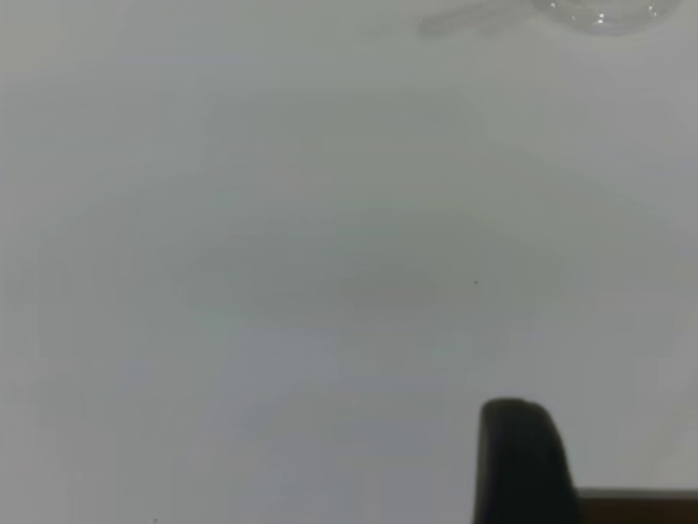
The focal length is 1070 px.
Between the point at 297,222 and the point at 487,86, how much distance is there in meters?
0.121

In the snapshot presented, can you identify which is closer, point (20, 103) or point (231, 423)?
point (231, 423)

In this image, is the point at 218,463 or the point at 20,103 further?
the point at 20,103

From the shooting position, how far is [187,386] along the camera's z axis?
1.562ft

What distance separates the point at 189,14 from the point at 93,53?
5.3 cm

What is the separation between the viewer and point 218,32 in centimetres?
55.1

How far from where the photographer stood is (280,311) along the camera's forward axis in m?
0.489

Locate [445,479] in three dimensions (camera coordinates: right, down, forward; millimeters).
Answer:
(41, 92, 458)

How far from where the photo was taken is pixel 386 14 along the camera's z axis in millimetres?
554

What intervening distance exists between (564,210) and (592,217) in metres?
0.013

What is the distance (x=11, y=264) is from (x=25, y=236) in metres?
0.015

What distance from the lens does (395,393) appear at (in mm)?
473

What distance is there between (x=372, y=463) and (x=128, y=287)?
13.9cm

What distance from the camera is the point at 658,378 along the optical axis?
0.474 m

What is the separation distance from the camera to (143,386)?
47.6 centimetres

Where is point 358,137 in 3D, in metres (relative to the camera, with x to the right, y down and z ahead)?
(0.005, -0.062, 0.525)

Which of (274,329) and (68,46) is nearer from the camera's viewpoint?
(274,329)

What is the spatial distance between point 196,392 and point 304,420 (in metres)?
0.050

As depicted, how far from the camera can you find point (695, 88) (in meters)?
0.533

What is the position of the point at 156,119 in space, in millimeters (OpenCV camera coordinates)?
(-96, -71, 531)

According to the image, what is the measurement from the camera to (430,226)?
50.6cm
